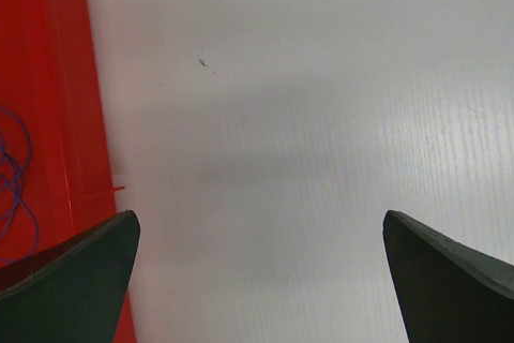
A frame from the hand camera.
end effector tip to the red tray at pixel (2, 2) distance	29 cm
